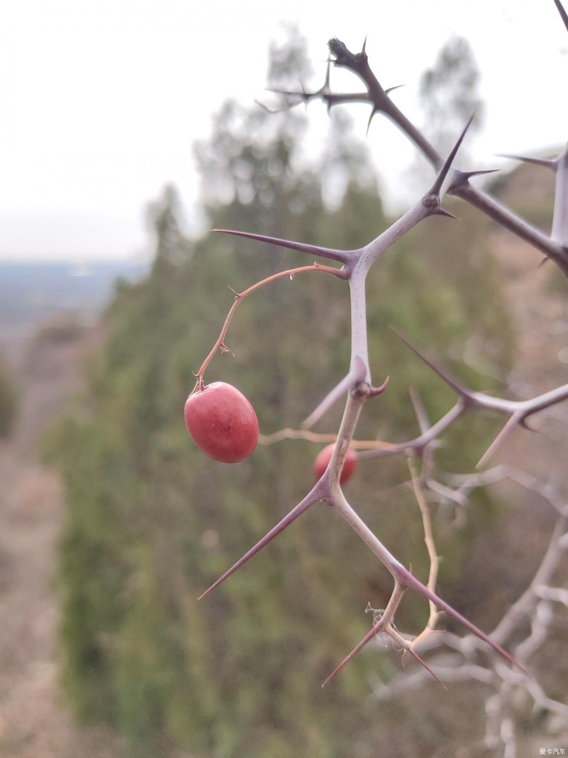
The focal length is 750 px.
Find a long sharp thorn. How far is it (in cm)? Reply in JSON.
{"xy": [292, 244], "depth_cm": 11.2}
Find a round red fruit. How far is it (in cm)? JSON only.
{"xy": [222, 422], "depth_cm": 13.1}
